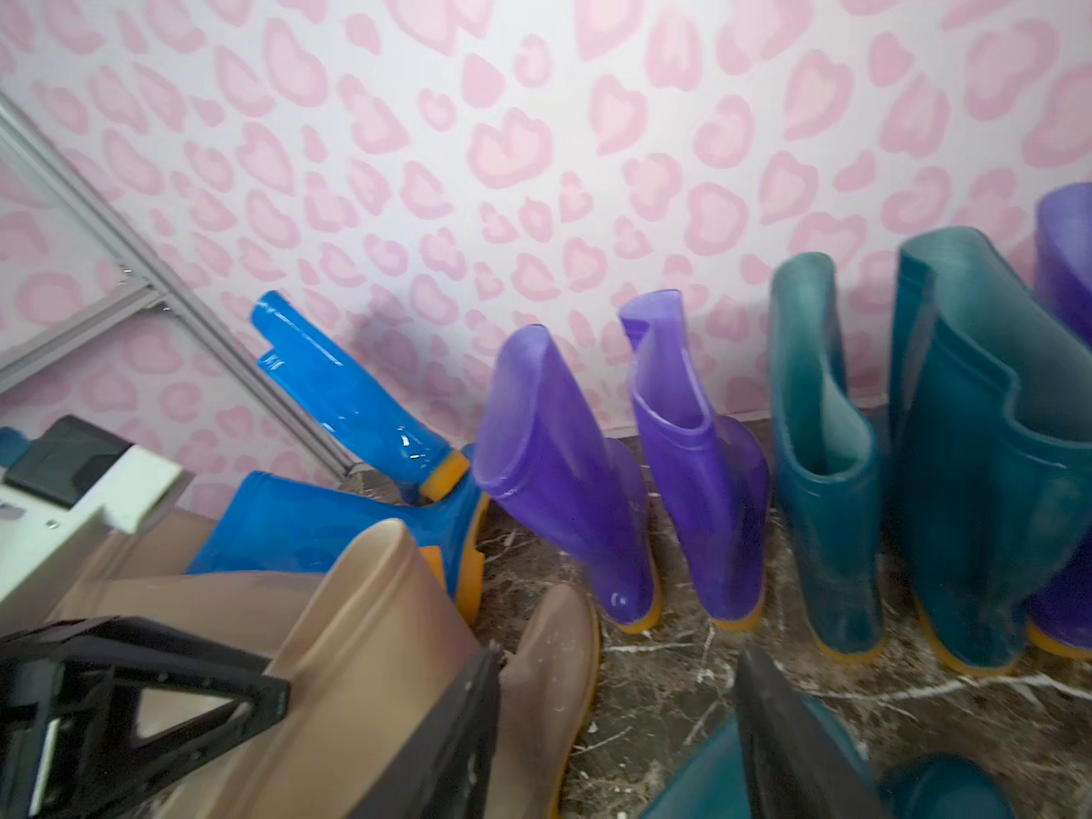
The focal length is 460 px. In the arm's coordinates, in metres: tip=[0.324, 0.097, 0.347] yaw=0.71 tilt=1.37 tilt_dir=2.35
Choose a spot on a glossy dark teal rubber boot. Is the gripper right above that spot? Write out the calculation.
Glossy dark teal rubber boot: pixel (815, 422)
Where the gripper would land: below the picture
Offset right in the picture ≈ 0.076 m
Offset up in the picture ≈ 0.133 m
Picture right, in the arm's axes = (cos(yaw), sin(yaw)) = (cos(0.71), sin(0.71)) = (0.758, 0.652)
Picture up, in the arm's axes = (-sin(yaw), cos(yaw)) = (-0.652, 0.758)
Move = offset right · picture right + offset up · picture up = 0.076 · (0.758, 0.652) + 0.133 · (-0.652, 0.758) = (-0.029, 0.150) m
Goal = tip + move = (0.324, 0.097) + (-0.029, 0.150) = (0.295, 0.247) m
Length of the move = √((-0.029)² + 0.150²) = 0.153 m
Lined up (within 0.02 m)? 0.153 ≥ 0.02, so no
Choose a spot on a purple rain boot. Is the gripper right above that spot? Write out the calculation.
Purple rain boot: pixel (706, 458)
Where the gripper would land: below the picture
Offset right in the picture ≈ 0.019 m
Offset up in the picture ≈ 0.142 m
Picture right, in the arm's axes = (cos(yaw), sin(yaw)) = (cos(0.71), sin(0.71)) = (0.758, 0.652)
Picture up, in the arm's axes = (-sin(yaw), cos(yaw)) = (-0.652, 0.758)
Move = offset right · picture right + offset up · picture up = 0.019 · (0.758, 0.652) + 0.142 · (-0.652, 0.758) = (-0.078, 0.120) m
Goal = tip + move = (0.324, 0.097) + (-0.078, 0.120) = (0.246, 0.217) m
Length of the move = √((-0.078)² + 0.120²) = 0.143 m
Lined up (within 0.02 m)? 0.143 ≥ 0.02, so no
